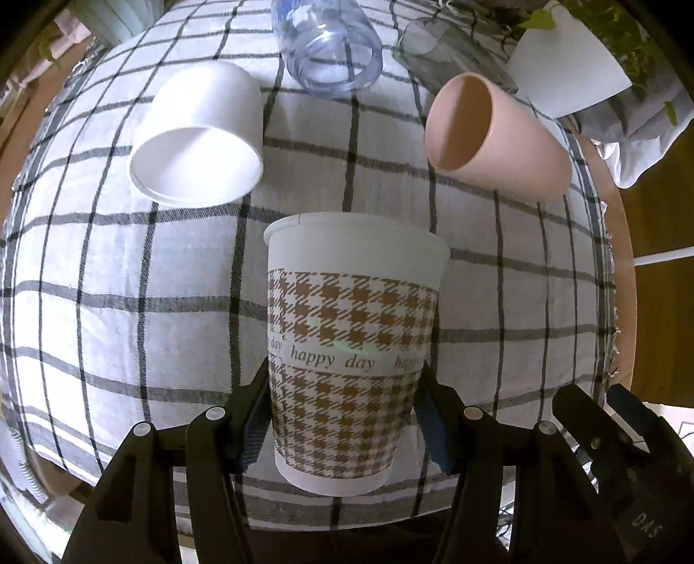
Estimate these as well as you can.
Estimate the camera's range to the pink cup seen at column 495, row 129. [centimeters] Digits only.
10
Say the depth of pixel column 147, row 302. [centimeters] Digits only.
12
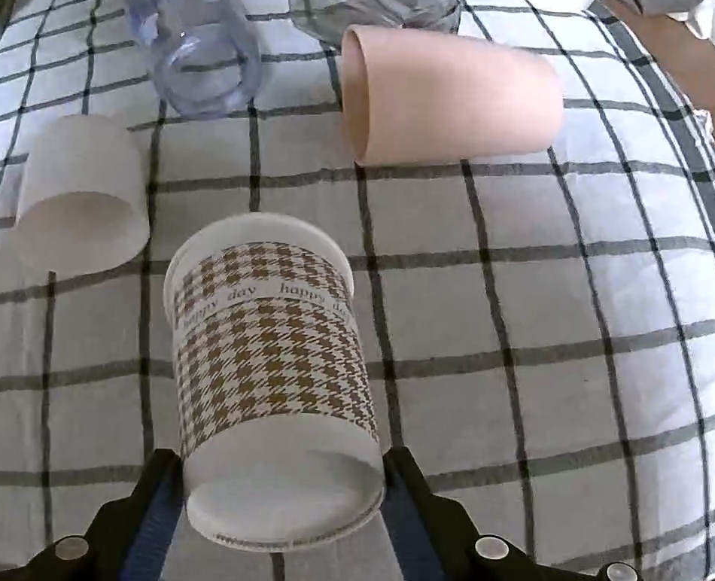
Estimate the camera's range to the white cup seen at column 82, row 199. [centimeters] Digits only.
18
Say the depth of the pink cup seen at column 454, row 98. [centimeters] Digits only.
20
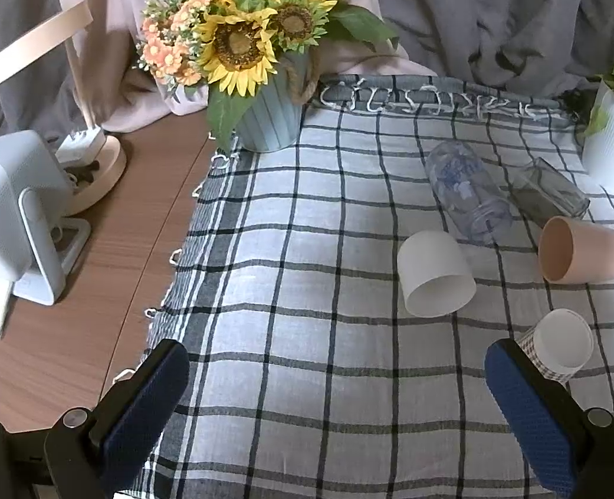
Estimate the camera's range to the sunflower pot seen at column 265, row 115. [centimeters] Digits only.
46
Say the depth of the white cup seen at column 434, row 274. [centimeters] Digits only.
29
